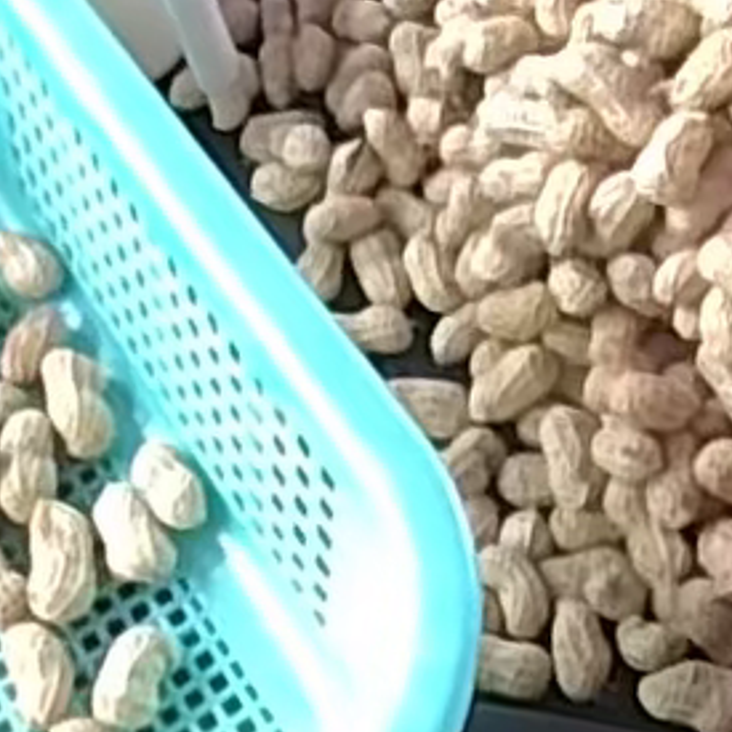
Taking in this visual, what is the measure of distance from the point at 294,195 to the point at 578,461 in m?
0.124

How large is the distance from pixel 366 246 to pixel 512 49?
72 millimetres

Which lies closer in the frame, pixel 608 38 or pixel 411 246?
pixel 608 38

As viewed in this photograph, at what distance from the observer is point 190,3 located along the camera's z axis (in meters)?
0.458

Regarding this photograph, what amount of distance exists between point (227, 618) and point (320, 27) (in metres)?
0.192

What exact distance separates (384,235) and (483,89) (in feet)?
0.170

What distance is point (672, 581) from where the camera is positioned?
1.277 feet

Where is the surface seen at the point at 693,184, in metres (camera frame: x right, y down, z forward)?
(0.080, -0.044, 0.384)

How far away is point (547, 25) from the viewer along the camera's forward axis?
0.431 m

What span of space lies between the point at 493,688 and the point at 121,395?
0.416 ft

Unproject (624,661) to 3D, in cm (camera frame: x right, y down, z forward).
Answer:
(6.3, 7.2, 38.9)

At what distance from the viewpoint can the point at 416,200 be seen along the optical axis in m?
0.463

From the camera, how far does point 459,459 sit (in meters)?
0.418

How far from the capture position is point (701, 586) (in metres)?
0.381

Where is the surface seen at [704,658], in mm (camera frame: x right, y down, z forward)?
(82, 71, 383)

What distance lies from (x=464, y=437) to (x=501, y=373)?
2.0cm

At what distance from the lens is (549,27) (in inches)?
16.98

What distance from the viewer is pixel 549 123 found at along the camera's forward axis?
1.359 ft

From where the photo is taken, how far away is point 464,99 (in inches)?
17.53
